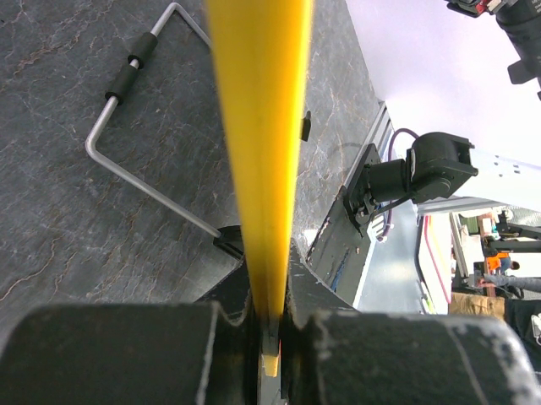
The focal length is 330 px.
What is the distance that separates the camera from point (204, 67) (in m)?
0.27

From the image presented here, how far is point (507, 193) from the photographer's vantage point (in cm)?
45.9

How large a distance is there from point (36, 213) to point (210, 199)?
117mm

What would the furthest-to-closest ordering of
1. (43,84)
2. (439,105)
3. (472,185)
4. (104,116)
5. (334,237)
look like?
(439,105) → (472,185) → (334,237) → (104,116) → (43,84)

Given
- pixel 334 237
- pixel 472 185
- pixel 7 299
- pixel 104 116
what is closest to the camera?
pixel 7 299

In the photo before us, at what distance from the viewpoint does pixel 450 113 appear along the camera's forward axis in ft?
2.40

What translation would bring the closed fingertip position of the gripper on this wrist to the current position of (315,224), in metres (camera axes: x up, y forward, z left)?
(-0.005, 0.242, -0.049)

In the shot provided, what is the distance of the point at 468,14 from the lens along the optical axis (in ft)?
0.88

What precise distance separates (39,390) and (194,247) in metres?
0.21

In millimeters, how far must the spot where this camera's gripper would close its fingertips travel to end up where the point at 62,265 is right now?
104

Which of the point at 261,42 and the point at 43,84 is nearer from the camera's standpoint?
the point at 261,42

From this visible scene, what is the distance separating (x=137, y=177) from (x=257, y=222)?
0.17m

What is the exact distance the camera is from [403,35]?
66.4 centimetres

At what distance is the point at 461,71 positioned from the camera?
0.67 metres

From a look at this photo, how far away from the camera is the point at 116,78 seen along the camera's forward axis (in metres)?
0.20

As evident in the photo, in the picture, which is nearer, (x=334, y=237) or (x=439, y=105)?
(x=334, y=237)

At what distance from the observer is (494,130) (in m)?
0.72

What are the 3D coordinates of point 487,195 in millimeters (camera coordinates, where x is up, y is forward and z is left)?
(11, 469, -302)

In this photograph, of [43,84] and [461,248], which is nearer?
[43,84]

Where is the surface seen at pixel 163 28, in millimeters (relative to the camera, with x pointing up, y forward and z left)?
(128, 240, 82)

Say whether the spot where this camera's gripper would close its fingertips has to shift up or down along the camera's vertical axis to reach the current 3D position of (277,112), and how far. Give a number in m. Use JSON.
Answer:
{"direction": "up", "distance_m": 0.031}

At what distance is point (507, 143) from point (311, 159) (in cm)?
57.9

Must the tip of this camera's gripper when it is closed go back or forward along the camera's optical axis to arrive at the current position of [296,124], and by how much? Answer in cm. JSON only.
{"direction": "back", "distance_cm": 10.6}

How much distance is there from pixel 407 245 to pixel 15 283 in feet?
2.32

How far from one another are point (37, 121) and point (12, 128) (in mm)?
12

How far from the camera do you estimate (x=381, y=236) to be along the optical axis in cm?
56.7

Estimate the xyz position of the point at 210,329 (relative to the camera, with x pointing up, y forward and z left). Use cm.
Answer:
(-1.3, 3.5, 0.7)
